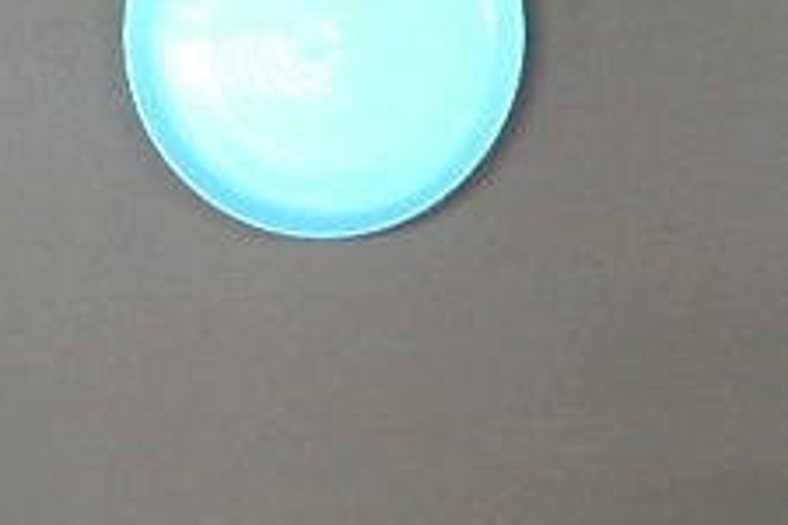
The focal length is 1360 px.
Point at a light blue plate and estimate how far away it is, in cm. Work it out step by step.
Location: (323, 12)
Edges: (124, 35), (523, 35)
Size in the image = 523 - 124 = 399 px
Physical size ≈ 18.5 cm
Depth = focal length × physical size / size in the image = 1360 × 18.5 / 399 = 63.1 cm
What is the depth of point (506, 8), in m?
0.623
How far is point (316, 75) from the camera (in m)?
0.638
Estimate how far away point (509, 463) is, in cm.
65.6
